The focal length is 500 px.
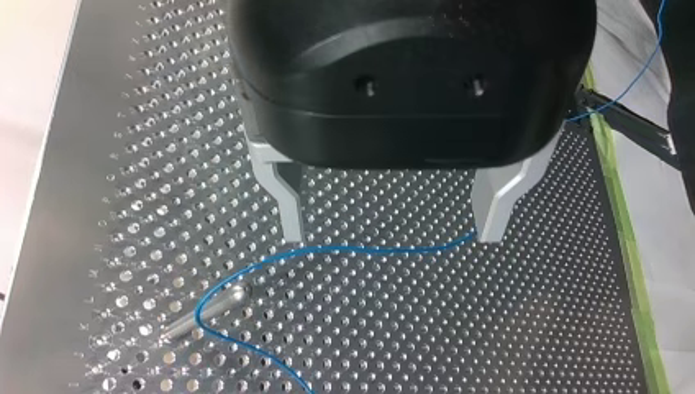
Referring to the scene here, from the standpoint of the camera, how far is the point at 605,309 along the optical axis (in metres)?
0.725

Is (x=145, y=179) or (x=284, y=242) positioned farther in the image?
(x=284, y=242)

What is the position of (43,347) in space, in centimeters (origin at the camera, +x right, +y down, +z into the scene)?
(-21.7, 9.4, 34.9)

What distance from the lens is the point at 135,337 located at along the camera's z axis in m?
0.382

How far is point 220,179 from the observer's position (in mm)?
463

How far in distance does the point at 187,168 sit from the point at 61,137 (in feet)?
0.327

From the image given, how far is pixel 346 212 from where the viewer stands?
529 mm

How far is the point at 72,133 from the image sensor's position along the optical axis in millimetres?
405

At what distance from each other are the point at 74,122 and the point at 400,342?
1.184ft

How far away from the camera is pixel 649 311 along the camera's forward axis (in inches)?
30.87

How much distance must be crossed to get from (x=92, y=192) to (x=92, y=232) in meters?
0.033

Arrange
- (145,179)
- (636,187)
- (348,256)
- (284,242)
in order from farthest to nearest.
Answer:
1. (636,187)
2. (348,256)
3. (284,242)
4. (145,179)

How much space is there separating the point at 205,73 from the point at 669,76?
3.778 ft

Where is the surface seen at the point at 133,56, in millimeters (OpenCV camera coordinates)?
(-200, -142, 456)

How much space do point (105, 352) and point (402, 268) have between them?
0.298m

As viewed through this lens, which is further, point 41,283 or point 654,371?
point 654,371

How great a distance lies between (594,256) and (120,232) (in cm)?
65.4

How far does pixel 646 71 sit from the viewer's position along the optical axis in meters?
1.122

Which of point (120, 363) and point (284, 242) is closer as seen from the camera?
point (120, 363)

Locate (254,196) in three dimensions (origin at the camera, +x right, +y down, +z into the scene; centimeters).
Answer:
(-9.4, -1.6, 47.6)

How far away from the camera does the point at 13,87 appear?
16.00 inches

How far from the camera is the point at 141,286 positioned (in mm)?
397

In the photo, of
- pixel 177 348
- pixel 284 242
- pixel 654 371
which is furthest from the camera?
pixel 654 371
